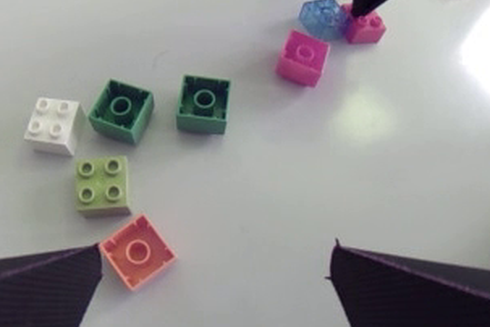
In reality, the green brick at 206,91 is 31mm wide.
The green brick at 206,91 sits 232mm from the camera.
